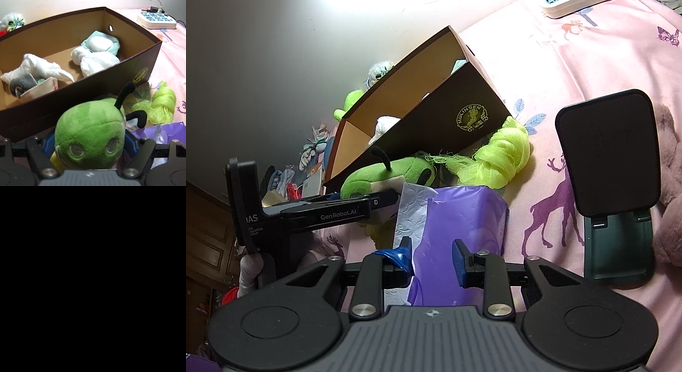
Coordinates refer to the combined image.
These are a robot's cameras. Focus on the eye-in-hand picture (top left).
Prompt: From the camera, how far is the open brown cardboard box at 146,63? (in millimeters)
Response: Roughly 241 millimeters.

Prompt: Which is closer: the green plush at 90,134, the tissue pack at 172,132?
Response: The green plush.

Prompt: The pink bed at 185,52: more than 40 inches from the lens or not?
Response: Nope.

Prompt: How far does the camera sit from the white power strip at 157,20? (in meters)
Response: Roughly 0.470 meters.

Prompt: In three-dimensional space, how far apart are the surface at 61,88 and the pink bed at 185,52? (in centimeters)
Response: Roughly 44.6 centimeters.

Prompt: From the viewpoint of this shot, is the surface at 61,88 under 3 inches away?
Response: Nope.

